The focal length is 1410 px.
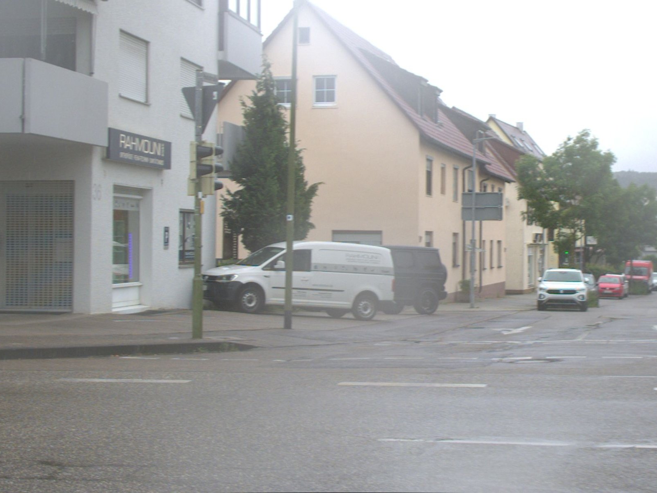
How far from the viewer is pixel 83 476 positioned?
8.81 meters

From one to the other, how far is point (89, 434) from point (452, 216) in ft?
152

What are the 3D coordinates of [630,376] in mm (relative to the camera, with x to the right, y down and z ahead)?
(3096, 1321, 14446)

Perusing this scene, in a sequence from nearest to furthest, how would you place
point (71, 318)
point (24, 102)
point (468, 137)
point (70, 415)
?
1. point (70, 415)
2. point (24, 102)
3. point (71, 318)
4. point (468, 137)

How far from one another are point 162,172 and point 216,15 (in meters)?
5.65

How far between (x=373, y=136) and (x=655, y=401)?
1593 inches

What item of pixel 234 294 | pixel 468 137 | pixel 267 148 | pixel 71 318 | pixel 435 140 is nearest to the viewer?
pixel 71 318

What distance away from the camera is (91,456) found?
9.54 metres

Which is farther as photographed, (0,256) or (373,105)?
(373,105)

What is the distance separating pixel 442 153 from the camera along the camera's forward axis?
2118 inches

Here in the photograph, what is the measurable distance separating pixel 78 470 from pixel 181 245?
22664 mm

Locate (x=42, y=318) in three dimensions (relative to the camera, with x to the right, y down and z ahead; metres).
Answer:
(-5.02, 1.26, 24.77)

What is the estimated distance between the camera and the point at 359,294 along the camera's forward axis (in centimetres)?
3352

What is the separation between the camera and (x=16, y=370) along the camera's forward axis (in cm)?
1566

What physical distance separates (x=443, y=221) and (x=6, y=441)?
44.7 meters

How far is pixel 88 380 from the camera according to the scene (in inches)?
562

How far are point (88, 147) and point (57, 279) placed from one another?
260 cm

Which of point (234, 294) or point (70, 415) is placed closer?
point (70, 415)

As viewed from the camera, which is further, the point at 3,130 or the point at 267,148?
the point at 267,148

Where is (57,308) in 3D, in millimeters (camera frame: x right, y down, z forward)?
(-5196, 1178, 27002)

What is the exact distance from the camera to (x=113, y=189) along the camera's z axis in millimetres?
27204

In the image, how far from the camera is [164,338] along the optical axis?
68.9 ft

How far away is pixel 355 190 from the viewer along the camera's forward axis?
52445 millimetres
